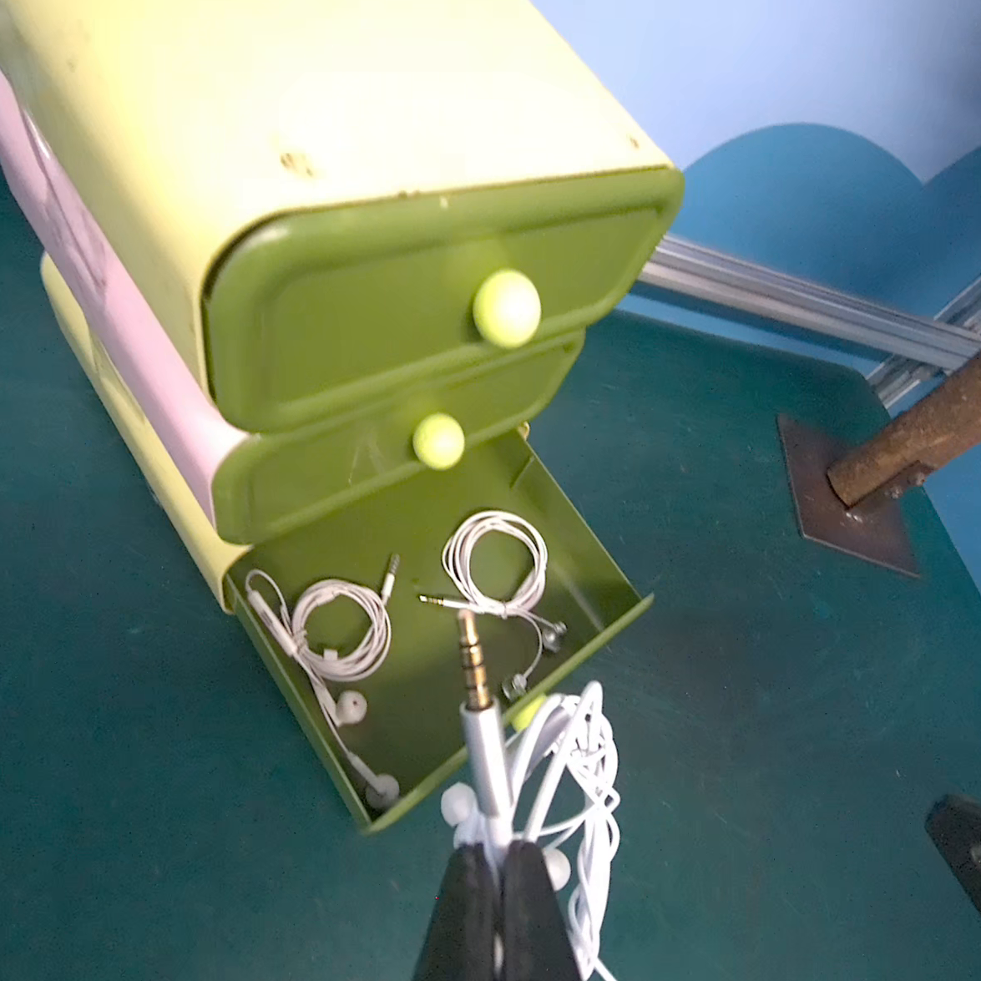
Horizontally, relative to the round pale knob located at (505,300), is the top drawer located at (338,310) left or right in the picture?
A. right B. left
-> B. left
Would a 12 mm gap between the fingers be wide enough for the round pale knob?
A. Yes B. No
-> B. No
